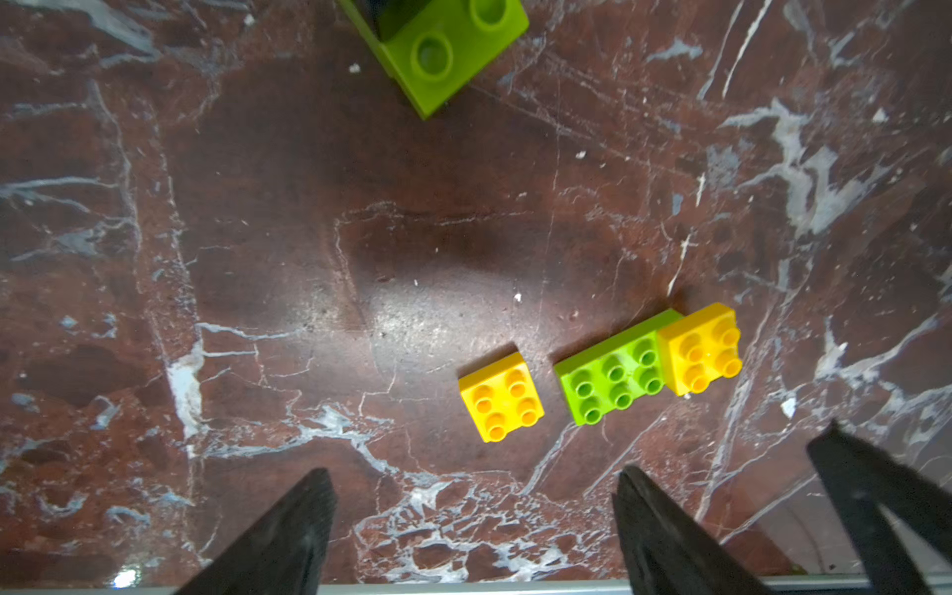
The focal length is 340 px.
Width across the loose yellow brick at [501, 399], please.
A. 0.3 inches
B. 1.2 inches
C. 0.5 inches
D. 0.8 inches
B. 1.2 inches
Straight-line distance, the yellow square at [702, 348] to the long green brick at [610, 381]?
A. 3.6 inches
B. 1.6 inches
B. 1.6 inches
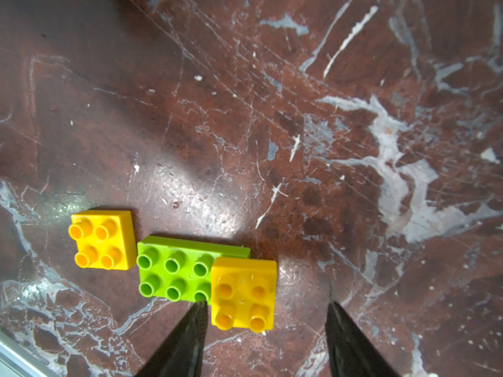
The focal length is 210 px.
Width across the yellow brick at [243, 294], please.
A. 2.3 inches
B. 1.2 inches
B. 1.2 inches
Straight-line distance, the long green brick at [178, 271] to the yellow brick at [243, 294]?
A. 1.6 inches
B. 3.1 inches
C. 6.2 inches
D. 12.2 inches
A. 1.6 inches
